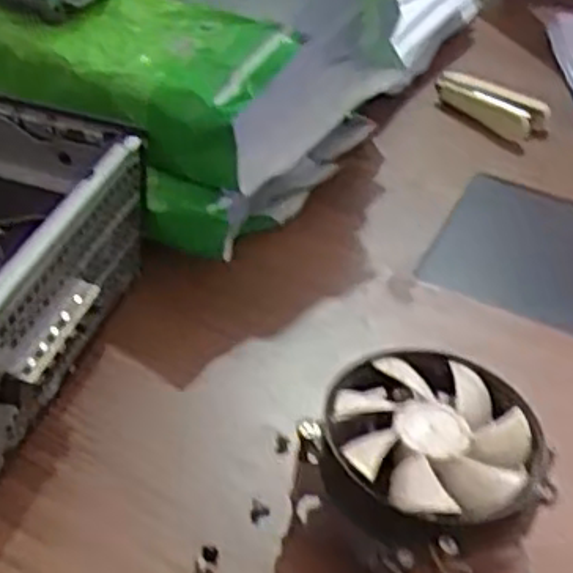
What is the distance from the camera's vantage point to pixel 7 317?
408 millimetres

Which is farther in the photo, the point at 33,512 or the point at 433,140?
the point at 433,140

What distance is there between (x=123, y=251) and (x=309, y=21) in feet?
0.754

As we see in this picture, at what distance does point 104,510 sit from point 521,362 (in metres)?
0.248

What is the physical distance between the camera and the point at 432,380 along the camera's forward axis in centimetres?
44.0

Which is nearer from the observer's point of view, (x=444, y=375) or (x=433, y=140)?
(x=444, y=375)

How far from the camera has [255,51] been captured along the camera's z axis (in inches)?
21.95

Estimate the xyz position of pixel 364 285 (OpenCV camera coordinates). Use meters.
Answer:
(0.049, -0.001, 0.574)

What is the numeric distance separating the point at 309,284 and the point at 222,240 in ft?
0.256

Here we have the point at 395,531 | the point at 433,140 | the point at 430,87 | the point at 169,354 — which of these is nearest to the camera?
the point at 395,531

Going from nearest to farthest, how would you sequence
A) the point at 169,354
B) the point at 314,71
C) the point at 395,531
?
the point at 395,531
the point at 169,354
the point at 314,71

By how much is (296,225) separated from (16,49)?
9.11 inches

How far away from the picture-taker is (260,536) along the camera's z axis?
432 millimetres

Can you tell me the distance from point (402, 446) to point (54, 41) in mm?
383

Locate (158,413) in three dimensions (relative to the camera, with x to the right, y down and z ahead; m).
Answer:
(-0.069, 0.067, 0.488)

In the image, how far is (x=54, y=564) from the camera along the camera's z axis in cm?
41.2

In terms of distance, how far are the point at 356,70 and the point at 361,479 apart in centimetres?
39.4

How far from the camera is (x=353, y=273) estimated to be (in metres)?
0.590

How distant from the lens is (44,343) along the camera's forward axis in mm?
433

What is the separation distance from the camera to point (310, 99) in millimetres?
642

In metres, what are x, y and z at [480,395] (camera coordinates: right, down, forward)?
(0.090, 0.050, 0.427)

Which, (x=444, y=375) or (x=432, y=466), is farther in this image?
(x=444, y=375)

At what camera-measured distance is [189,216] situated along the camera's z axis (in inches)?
21.44
